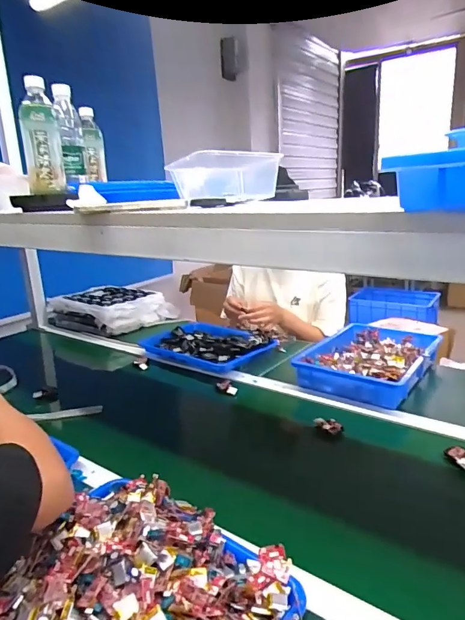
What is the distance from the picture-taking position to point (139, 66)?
2.064 metres

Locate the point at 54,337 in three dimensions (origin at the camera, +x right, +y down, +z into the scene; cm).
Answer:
(-57.8, 9.1, 141.8)

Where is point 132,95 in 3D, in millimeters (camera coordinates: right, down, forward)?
(-473, -1013, 2068)

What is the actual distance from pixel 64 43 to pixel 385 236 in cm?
172.6

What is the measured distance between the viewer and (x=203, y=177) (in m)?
0.673

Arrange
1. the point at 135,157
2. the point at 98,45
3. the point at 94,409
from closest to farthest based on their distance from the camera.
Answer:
the point at 94,409 → the point at 98,45 → the point at 135,157

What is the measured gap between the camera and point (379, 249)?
37.5cm

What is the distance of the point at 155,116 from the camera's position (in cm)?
222.9

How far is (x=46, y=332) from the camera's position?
1381 millimetres

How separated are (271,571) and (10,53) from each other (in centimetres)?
154.2

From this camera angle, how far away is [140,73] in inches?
81.93

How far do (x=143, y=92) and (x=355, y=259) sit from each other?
6.815 feet

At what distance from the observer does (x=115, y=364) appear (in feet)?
4.201

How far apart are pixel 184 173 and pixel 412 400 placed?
683 millimetres

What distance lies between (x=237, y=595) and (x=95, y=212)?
465 mm

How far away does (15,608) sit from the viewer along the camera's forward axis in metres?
0.434

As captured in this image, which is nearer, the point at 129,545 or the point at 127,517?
the point at 129,545

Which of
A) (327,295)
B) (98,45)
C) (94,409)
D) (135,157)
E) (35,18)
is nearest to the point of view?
(94,409)

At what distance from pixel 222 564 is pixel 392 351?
0.730 m

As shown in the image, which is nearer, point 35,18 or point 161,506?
point 161,506

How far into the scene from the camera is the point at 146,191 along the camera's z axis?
68.7cm

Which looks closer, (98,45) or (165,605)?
(165,605)

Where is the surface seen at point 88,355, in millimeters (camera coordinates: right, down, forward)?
(-472, 151, 1434)
